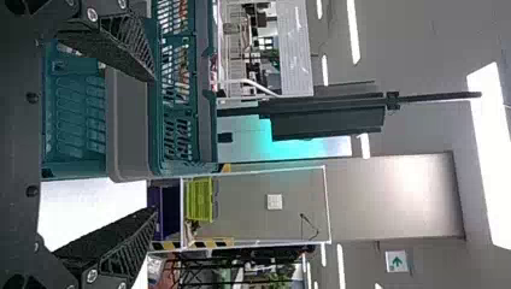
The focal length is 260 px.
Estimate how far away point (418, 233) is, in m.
2.142
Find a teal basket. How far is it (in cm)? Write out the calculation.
Position in the image: (74, 95)
Edge pixels: (74, 54), (74, 177)
Size in the image = 177 − 54 = 123 px
True size ≈ 14.5 cm
Distance = focal length × true size ÷ size in the image = 260 × 14.5 ÷ 123 = 30.7 cm
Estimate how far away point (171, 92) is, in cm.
59.6
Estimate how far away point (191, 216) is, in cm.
197.9
